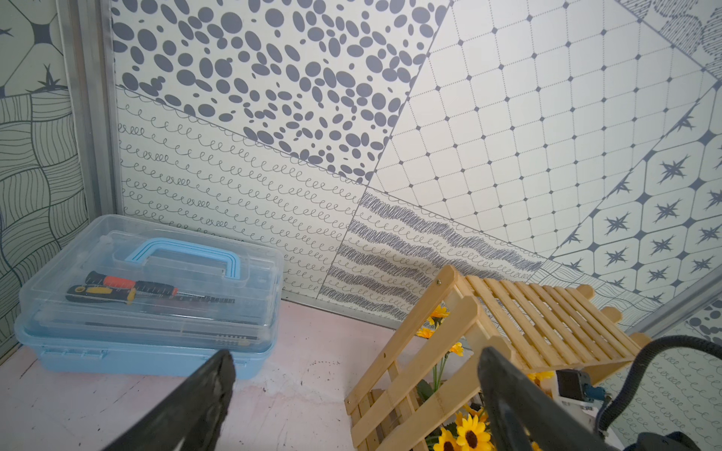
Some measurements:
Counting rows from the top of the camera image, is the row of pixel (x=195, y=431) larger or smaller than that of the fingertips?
The row number is larger for pixel (x=195, y=431).

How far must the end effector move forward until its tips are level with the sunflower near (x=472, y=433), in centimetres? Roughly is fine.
7 centimetres or so.

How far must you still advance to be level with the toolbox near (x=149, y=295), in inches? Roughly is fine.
Around 7 inches to go.

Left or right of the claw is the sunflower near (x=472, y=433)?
Right.

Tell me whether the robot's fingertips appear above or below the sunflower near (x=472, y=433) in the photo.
The robot's fingertips appear above the sunflower near (x=472, y=433) in the photo.

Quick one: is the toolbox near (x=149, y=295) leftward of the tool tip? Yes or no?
Yes.

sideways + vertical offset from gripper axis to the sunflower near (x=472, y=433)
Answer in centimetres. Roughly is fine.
Go 12 centimetres to the right and 21 centimetres down.

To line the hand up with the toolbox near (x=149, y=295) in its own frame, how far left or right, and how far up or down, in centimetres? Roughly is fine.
The in-plane displacement from the gripper axis to the toolbox near (x=149, y=295) amounts to 26 centimetres to the left and 14 centimetres down.

